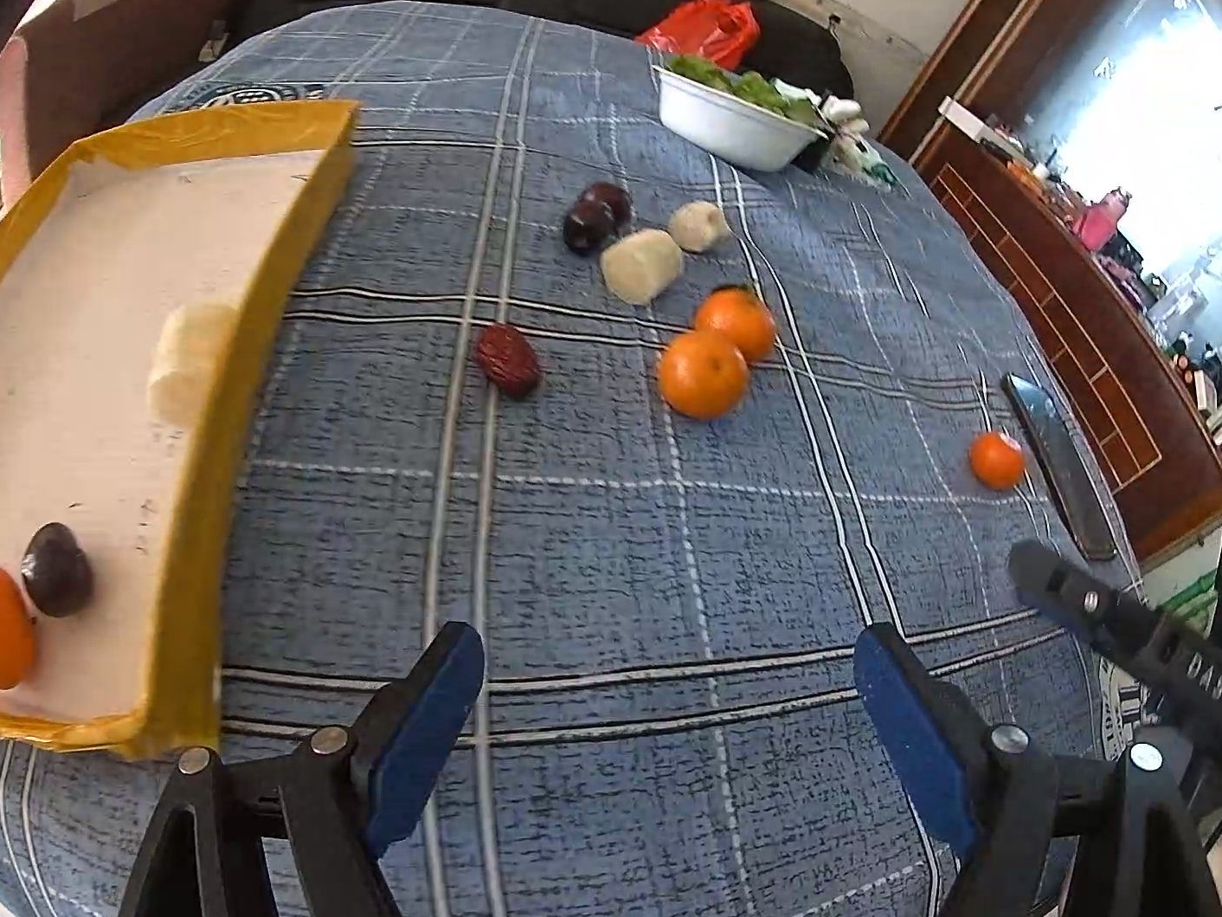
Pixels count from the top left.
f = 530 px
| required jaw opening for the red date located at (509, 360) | 2.0 cm |
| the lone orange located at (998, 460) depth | 26.0 cm |
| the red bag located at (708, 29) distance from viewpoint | 79.2 cm |
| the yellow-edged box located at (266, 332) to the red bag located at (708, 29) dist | 110.5 cm |
